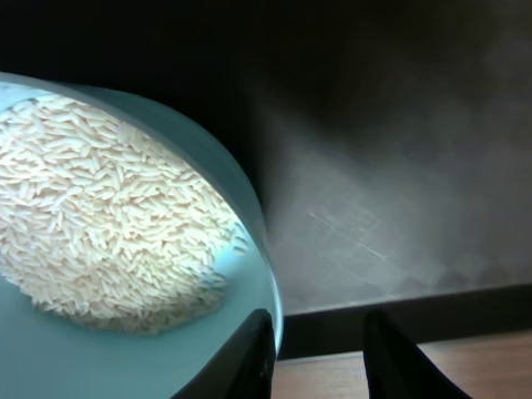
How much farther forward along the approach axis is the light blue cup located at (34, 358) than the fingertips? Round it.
About 2 cm

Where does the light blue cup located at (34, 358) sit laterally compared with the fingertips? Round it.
Left 10 cm

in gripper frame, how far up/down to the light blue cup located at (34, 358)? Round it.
Down 4 cm

